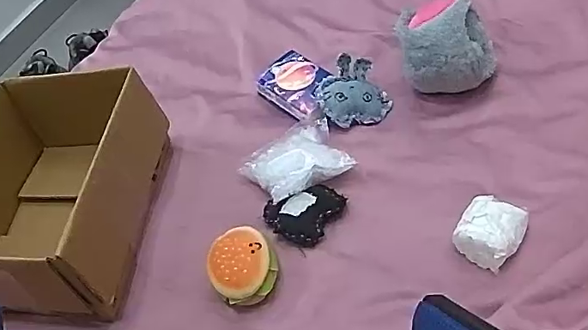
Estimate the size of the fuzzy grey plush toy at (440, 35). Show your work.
True span ≈ 7.8 cm
Opposite edges: (430, 3), (460, 92)
Span in pixels = √((460 − 430)² + (92 − 3)²) = 94 px
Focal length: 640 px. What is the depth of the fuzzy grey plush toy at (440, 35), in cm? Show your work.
Distance from the camera = focal length × true span / span in pixels = 640 × 7.8 / 94 = 53.1 cm
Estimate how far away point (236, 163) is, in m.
0.560
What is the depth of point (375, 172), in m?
0.491
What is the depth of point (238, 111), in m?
0.605
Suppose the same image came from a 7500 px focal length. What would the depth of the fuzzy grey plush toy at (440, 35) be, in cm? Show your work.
Distance from the camera = focal length × true span / span in pixels = 7500 × 7.8 / 94 = 622.3 cm
